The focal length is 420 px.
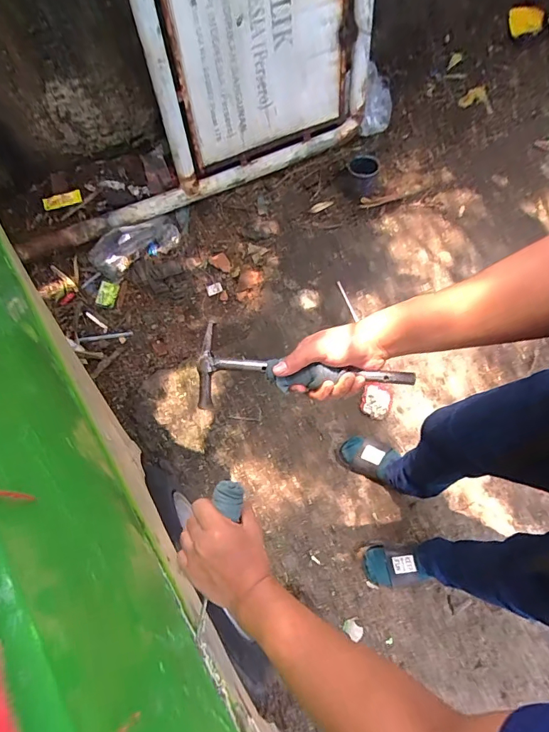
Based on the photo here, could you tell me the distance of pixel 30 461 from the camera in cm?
34.7

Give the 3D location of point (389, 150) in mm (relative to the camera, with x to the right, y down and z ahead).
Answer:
(381, -702, 1558)

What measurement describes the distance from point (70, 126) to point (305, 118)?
0.730m

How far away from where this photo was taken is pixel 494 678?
982mm

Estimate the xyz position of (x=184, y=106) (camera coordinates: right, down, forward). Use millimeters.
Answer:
(-259, -704, 1284)

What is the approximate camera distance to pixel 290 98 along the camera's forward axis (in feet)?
4.658

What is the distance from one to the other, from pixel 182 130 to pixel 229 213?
0.272 m

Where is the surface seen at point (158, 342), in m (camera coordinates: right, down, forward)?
(-0.365, -0.056, 1.313)

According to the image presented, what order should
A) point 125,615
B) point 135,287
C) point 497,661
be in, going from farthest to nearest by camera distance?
point 135,287 → point 497,661 → point 125,615

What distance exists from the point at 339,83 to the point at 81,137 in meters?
0.819

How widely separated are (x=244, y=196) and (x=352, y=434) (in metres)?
0.873

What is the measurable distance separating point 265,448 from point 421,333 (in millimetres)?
798

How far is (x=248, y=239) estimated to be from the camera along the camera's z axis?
142.5 centimetres

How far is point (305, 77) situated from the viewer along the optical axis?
1.394m

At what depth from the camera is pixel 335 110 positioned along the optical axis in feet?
4.953

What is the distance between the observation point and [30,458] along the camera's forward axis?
350 millimetres

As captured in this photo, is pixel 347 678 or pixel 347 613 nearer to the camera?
pixel 347 678

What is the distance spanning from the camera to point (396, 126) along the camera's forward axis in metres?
1.609

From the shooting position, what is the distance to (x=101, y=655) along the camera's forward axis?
0.346 metres

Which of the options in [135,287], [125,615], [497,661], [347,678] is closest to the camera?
[347,678]

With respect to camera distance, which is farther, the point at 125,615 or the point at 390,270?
the point at 390,270

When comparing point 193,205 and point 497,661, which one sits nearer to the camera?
point 497,661

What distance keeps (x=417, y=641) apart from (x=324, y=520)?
1.258 ft
